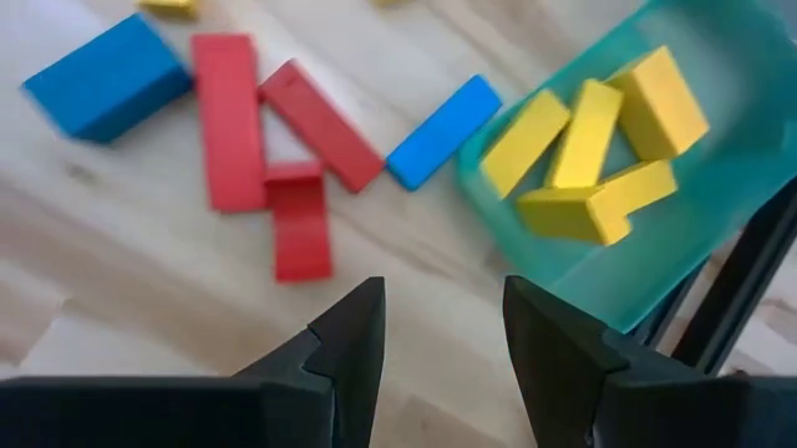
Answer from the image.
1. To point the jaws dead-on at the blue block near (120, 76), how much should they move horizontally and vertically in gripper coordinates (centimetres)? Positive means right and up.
[-14.1, 5.6]
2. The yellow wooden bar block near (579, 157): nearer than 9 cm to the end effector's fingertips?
no
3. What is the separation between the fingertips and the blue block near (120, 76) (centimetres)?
18.1
